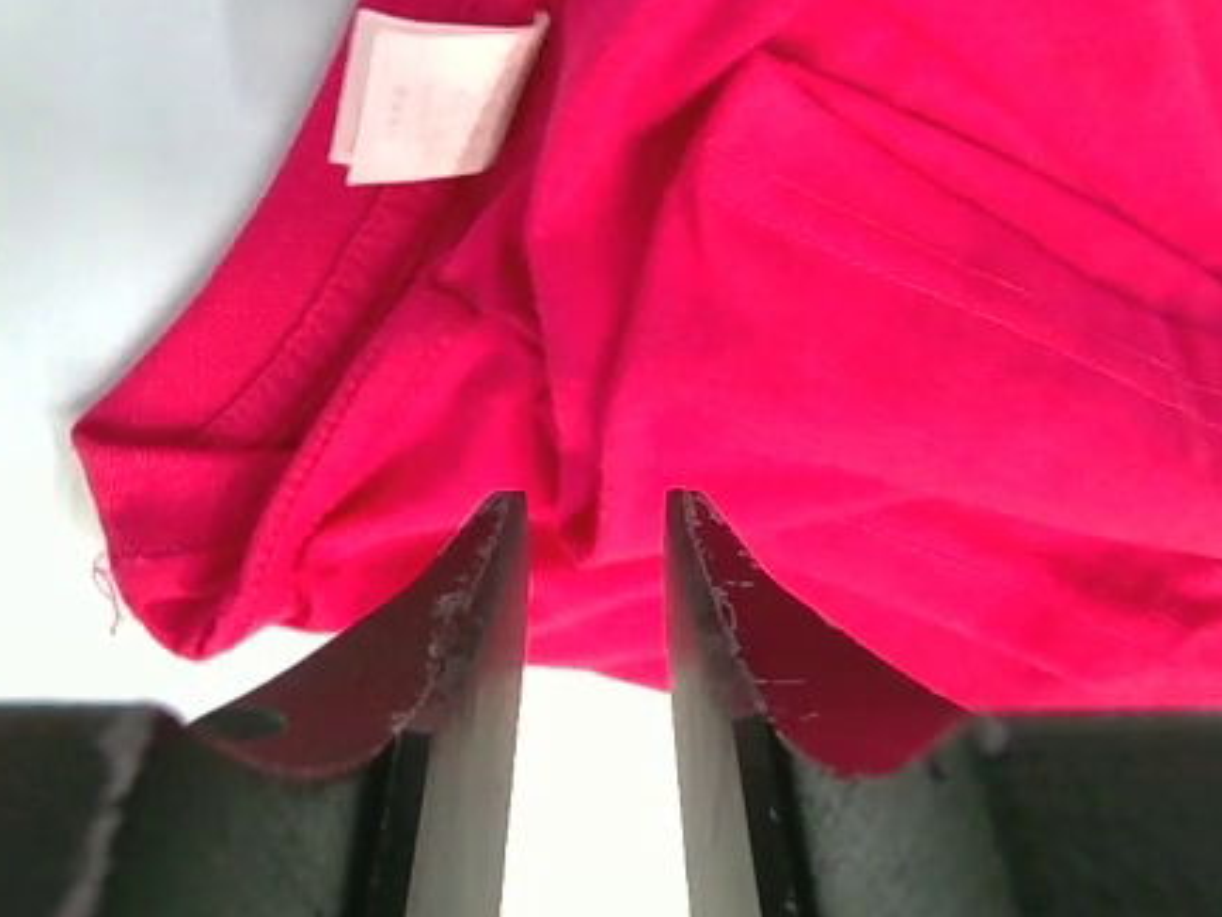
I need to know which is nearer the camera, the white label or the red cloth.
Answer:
white label
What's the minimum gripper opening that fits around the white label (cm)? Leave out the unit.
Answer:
2.7
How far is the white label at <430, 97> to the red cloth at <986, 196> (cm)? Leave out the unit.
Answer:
9.3
